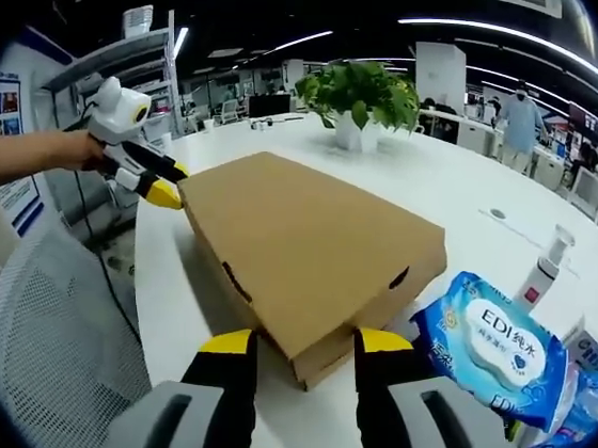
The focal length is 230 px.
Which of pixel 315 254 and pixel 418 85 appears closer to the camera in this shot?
pixel 315 254

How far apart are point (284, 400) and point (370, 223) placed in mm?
156

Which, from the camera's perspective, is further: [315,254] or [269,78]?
[269,78]

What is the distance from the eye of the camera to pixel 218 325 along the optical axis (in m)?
0.20

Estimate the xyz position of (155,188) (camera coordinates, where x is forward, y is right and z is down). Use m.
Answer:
(0.224, -0.169, -0.044)

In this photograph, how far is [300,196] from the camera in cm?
20.6

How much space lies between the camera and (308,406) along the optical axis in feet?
0.43

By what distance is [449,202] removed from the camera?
0.37 m

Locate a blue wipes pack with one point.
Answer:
(489, 354)

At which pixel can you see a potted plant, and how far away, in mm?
[358,104], 489 mm

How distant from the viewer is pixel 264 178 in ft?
0.80

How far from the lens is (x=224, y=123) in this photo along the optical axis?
15.199 ft

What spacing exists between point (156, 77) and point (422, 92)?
5492mm

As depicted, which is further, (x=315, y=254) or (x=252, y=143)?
(x=252, y=143)

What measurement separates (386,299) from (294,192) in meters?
0.13

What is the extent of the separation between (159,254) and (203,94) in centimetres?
656.4

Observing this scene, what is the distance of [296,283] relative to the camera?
12.2cm

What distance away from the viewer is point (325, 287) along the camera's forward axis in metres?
0.12

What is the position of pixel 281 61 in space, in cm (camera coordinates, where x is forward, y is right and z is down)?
(539.8, -55.0, -484.8)

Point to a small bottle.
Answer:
(544, 269)
